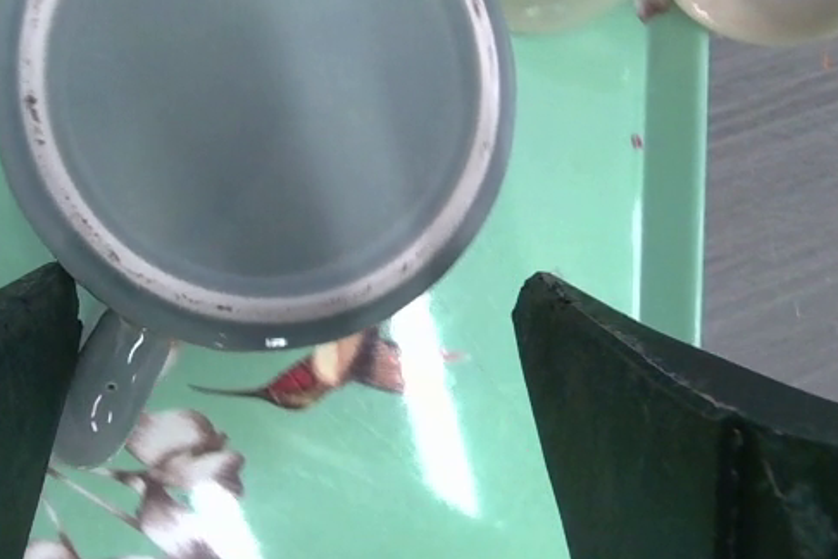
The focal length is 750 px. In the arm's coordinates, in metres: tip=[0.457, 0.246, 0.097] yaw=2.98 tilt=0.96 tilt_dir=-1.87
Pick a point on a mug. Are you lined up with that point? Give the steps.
Mug: pixel (250, 87)
Spot straight below the gripper: (294, 289)
Error right in the image ≈ -0.012 m
Error up in the image ≈ 0.036 m
Image right, in the arm's axes = (cos(yaw), sin(yaw)) = (cos(2.98), sin(2.98)) = (-0.987, 0.161)
Image up, in the arm's axes = (-sin(yaw), cos(yaw)) = (-0.161, -0.987)
Move = error right × image right + error up × image up = -0.012 × (-0.987, 0.161) + 0.036 × (-0.161, -0.987) = (0.006, -0.037) m
Target = tip + move = (0.457, 0.246) + (0.006, -0.037) = (0.463, 0.209) m
Length of the move = √(0.006² + (-0.037)²) = 0.037 m
Lined up (within 0.02 m)? 0.037 ≥ 0.02, so no
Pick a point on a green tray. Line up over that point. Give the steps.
Green tray: pixel (342, 487)
Spot straight below the gripper: (294, 289)
Error right in the image ≈ 0.029 m
Error up in the image ≈ -0.065 m
Image right, in the arm's axes = (cos(yaw), sin(yaw)) = (cos(2.98), sin(2.98)) = (-0.987, 0.161)
Image up, in the arm's axes = (-sin(yaw), cos(yaw)) = (-0.161, -0.987)
Move = error right × image right + error up × image up = 0.029 × (-0.987, 0.161) + (-0.065) × (-0.161, -0.987) = (-0.018, 0.069) m
Target = tip + move = (0.457, 0.246) + (-0.018, 0.069) = (0.439, 0.315) m
Length of the move = √((-0.018)² + 0.069²) = 0.071 m
Lined up already (within 0.02 m)? 0.071 ≥ 0.02, so no
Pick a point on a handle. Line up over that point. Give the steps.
Handle: pixel (757, 18)
Spot straight below the gripper: (294, 289)
Error right in the image ≈ 0.150 m
Error up in the image ≈ 0.078 m
Image right, in the arm's axes = (cos(yaw), sin(yaw)) = (cos(2.98), sin(2.98)) = (-0.987, 0.161)
Image up, in the arm's axes = (-sin(yaw), cos(yaw)) = (-0.161, -0.987)
Move = error right × image right + error up × image up = 0.150 × (-0.987, 0.161) + 0.078 × (-0.161, -0.987) = (-0.161, -0.053) m
Target = tip + move = (0.457, 0.246) + (-0.161, -0.053) = (0.296, 0.193) m
Length of the move = √((-0.161)² + (-0.053)²) = 0.169 m
Lined up already (within 0.02 m)? 0.169 ≥ 0.02, so no
